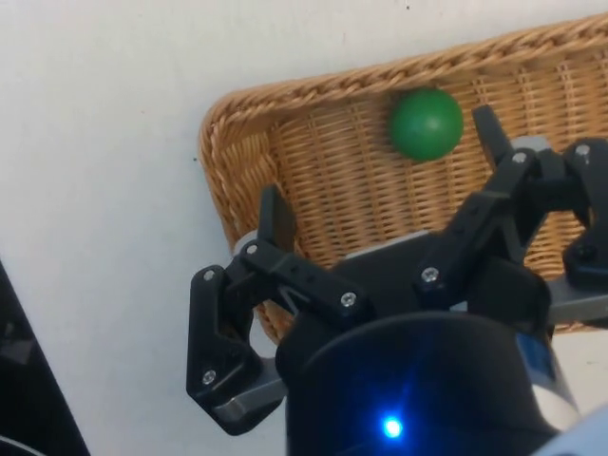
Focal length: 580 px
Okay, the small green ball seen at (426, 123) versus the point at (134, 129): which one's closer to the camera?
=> the small green ball seen at (426, 123)
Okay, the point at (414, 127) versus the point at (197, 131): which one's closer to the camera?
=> the point at (414, 127)
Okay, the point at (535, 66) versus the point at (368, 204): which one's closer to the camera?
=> the point at (535, 66)
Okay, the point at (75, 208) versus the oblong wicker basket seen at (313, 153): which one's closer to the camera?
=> the oblong wicker basket seen at (313, 153)
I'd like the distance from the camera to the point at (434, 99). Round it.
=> 34 centimeters
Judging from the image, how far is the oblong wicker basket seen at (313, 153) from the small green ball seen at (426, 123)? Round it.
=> 8 centimeters
